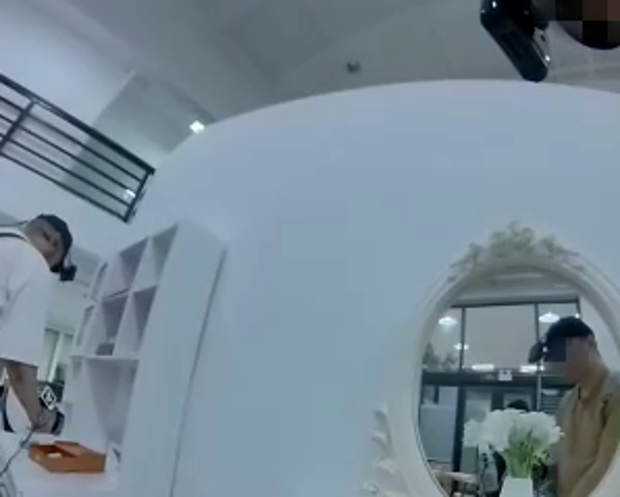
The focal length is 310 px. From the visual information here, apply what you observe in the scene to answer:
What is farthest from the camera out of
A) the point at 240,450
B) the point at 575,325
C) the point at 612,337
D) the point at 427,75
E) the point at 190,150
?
the point at 427,75

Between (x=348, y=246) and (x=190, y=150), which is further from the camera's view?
(x=190, y=150)

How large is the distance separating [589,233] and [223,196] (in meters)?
1.78

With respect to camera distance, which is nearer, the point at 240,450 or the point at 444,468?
the point at 444,468

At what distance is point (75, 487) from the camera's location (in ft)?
2.51

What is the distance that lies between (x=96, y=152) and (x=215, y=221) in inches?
106.07

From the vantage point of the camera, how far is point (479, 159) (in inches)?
36.98

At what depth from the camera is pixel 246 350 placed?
1123 mm

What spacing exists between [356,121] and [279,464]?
1432mm

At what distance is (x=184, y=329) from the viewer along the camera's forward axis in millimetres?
1282

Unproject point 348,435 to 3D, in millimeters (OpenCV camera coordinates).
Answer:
(94, 479, 708)

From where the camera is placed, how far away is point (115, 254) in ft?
5.89

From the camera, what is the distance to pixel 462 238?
32.39 inches

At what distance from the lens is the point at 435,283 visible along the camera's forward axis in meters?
0.72

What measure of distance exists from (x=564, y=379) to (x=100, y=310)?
2.04 meters

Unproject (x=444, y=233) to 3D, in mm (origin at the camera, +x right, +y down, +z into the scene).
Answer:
(374, -55, 866)

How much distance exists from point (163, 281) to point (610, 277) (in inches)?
56.42

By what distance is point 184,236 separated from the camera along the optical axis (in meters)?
1.39

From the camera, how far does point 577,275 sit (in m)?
0.54

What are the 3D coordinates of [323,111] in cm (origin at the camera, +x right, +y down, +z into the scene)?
(6.1, -73.5, 173.2)

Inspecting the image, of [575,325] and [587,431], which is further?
[575,325]

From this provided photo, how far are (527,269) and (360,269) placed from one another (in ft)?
1.59

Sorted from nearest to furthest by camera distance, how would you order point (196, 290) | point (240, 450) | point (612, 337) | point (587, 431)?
point (587, 431), point (612, 337), point (240, 450), point (196, 290)
